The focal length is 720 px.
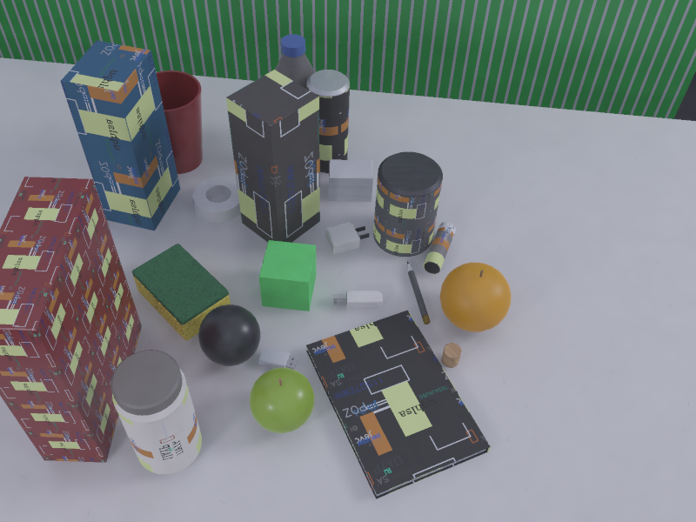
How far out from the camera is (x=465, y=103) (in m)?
1.08

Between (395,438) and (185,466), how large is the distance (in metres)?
0.20

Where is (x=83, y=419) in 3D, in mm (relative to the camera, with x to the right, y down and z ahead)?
(-232, 139, 628)

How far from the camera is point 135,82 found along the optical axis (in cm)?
76.4

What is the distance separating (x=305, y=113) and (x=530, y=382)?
14.66 inches

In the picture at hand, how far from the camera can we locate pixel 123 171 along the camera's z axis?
82.4cm

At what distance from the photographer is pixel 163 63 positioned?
1247 millimetres

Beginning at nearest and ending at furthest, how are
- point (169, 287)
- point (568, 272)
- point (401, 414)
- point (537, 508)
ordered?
point (537, 508) → point (401, 414) → point (169, 287) → point (568, 272)

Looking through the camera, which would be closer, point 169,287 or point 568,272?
point 169,287

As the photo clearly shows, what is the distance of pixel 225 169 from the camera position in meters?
0.97

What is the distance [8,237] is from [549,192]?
66.2 cm

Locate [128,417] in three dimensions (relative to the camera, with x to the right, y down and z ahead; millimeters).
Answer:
(-185, 132, 605)

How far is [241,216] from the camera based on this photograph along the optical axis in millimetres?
894

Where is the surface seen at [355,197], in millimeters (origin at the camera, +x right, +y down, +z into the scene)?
(10, -82, 929)

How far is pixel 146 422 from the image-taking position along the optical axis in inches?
23.78

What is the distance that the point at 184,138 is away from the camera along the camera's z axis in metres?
0.91

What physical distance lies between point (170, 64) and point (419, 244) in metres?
0.64

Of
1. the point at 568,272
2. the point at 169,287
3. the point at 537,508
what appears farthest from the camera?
the point at 568,272

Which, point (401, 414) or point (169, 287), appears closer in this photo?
point (401, 414)

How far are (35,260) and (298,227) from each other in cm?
36.5

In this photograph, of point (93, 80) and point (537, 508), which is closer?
point (537, 508)

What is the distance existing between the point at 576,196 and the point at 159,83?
564 mm

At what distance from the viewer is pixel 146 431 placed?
615 millimetres
